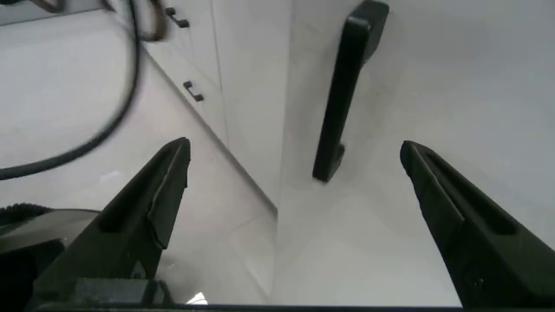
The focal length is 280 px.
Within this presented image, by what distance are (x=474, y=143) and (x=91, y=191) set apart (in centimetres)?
97.0

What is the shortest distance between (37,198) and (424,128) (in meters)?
1.039

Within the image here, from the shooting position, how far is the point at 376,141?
0.968ft

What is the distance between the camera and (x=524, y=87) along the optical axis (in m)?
0.177

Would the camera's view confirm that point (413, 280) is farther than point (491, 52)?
Yes

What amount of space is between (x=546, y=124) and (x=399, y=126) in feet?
0.345

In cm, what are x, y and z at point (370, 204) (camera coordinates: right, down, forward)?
(11.5, 6.0, 34.3)

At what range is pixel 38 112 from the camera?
3.586 feet

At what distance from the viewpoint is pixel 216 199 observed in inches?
33.61

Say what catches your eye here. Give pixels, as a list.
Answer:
- black door handle [348,87]

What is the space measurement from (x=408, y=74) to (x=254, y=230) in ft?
2.108

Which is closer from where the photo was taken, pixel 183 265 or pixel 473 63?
pixel 473 63

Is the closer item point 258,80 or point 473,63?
point 473,63

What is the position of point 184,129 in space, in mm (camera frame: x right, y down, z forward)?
(-340, -97, 1047)

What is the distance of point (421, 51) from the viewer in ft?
0.724

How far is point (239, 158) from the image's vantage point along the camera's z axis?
2.244 ft

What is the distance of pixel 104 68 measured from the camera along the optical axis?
4.279ft

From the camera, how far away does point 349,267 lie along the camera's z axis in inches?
17.31
